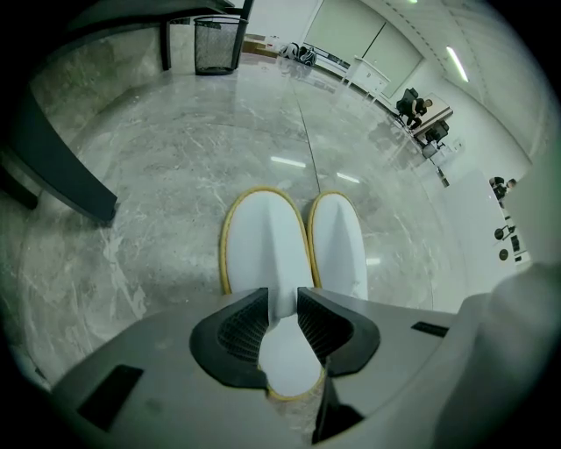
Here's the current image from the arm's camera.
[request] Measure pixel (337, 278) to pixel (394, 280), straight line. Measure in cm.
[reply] 16.9 centimetres.
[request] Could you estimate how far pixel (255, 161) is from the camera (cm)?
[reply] 21.8 centimetres.
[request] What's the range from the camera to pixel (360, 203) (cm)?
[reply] 26.3 centimetres.
